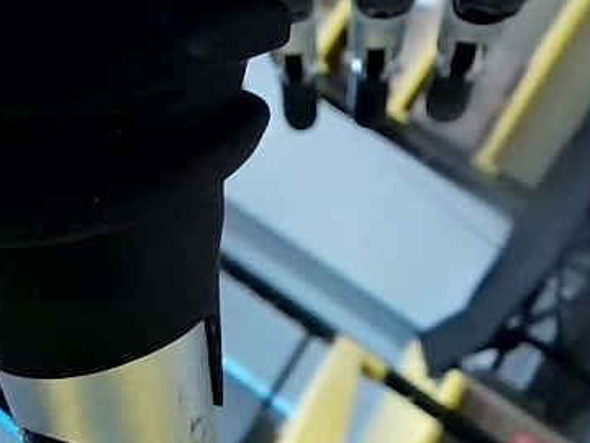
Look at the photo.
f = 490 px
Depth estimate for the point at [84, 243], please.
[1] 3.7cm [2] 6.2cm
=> 2
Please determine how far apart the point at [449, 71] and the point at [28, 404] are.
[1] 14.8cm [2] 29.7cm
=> 1
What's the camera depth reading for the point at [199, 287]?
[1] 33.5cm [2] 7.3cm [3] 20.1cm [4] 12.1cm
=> 2
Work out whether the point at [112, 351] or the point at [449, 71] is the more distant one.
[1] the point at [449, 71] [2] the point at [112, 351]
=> 1
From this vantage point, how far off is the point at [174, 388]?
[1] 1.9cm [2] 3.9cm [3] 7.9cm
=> 3
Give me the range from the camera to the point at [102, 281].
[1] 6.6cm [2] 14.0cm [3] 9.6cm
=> 1
